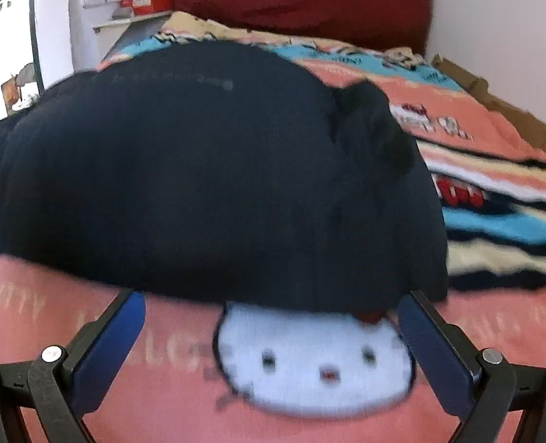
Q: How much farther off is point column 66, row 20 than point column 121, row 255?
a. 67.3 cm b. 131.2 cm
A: a
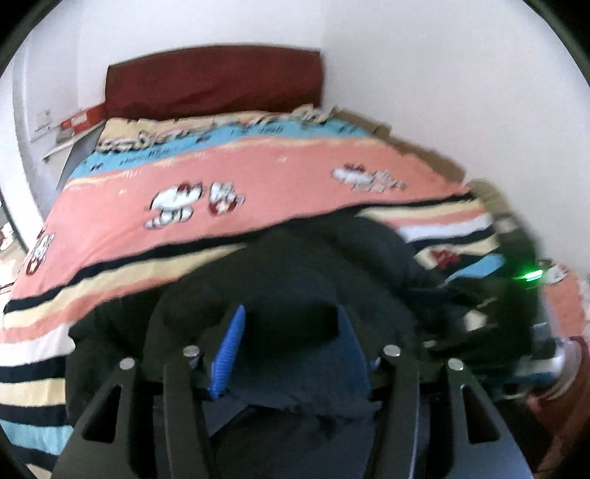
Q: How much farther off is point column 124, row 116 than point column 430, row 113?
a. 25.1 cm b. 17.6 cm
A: b
